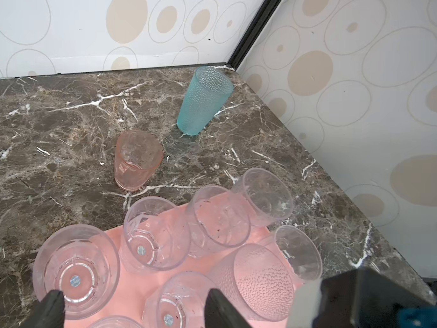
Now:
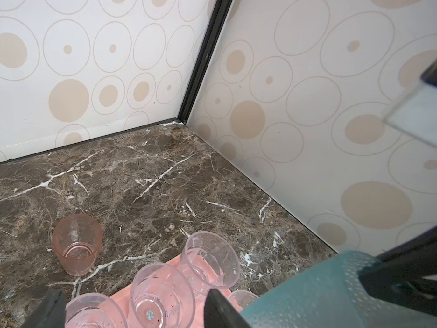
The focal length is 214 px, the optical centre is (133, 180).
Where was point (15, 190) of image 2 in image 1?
[68, 103]
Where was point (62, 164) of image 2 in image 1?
[111, 87]
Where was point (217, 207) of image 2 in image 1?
[261, 158]
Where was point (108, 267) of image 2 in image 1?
[156, 189]
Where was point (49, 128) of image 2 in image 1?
[101, 47]
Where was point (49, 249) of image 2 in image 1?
[101, 163]
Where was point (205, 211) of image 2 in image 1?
[249, 159]
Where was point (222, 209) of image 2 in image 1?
[266, 161]
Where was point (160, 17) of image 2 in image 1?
out of view
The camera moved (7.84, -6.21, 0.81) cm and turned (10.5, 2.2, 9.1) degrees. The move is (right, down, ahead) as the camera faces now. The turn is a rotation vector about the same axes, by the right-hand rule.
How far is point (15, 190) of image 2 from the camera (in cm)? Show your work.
Same point in image 1: (68, 103)
Lens distortion: small, but non-square pixels can throw off triangulation
Depth by eye: about 45.1 cm
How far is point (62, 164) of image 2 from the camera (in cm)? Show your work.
Same point in image 1: (111, 87)
Lens distortion: small, but non-square pixels can throw off triangulation
Depth by eye: about 52.3 cm
